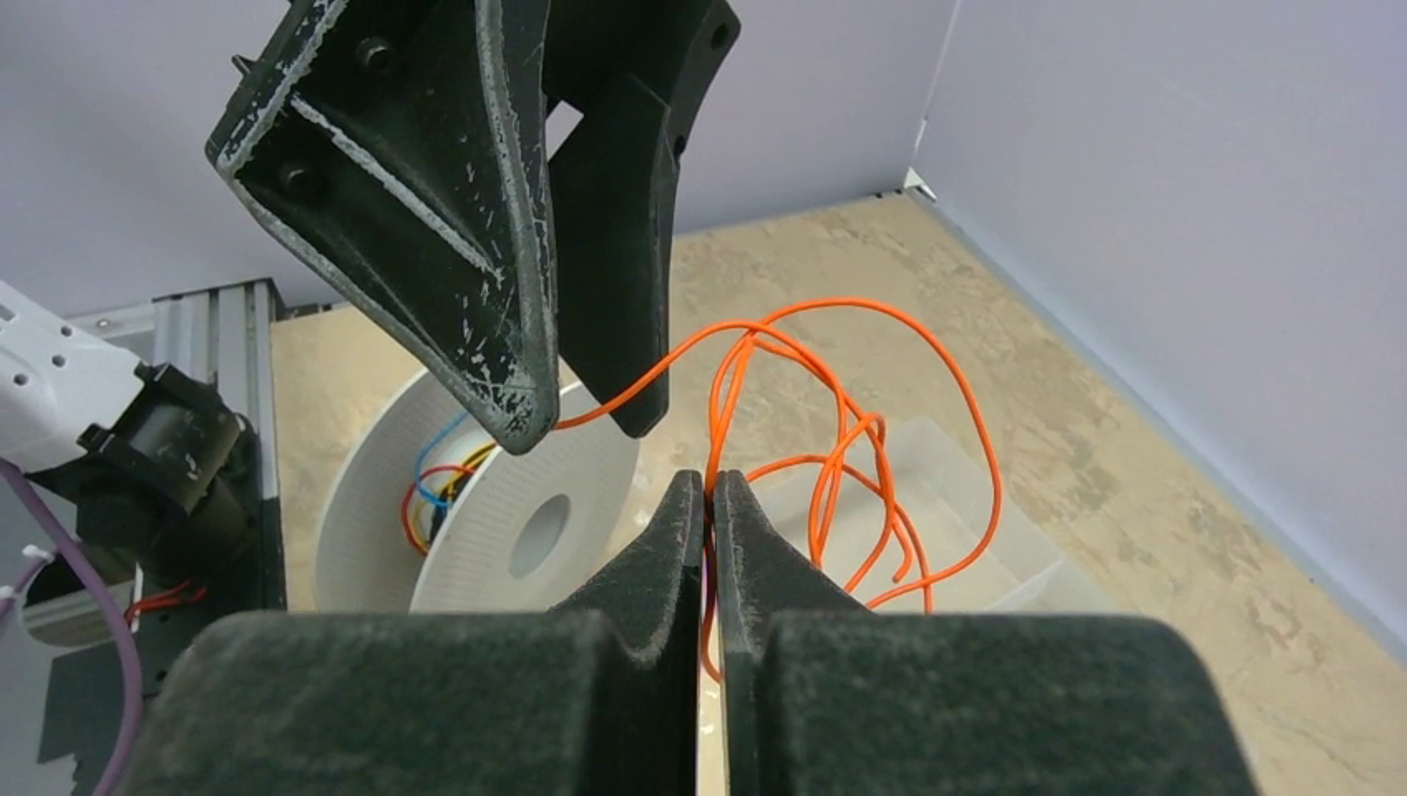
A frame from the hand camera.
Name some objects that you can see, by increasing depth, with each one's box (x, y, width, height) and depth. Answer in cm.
white plastic spool: [314, 371, 325, 241], 43.0 cm
white plastic bin: [757, 418, 360, 194], 56.6 cm

